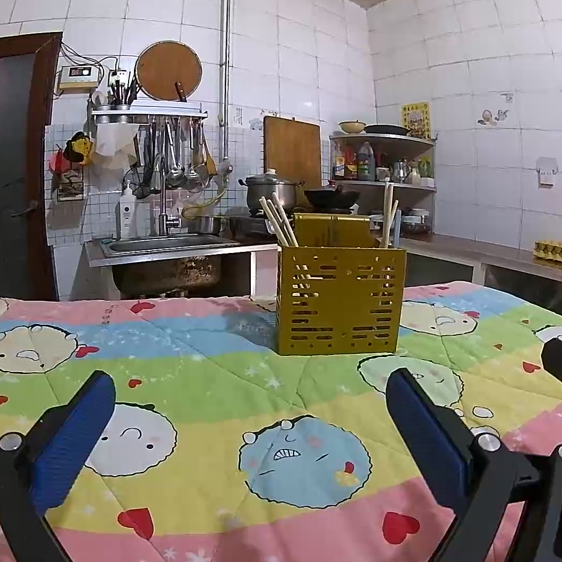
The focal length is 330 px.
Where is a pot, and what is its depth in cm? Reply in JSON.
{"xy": [262, 185], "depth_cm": 148.4}
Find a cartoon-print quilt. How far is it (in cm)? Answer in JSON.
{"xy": [250, 489], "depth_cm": 18.5}
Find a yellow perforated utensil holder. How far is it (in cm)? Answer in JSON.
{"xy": [339, 296], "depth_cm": 36.9}
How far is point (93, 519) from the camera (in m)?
0.144
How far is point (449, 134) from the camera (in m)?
1.753
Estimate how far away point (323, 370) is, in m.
0.335
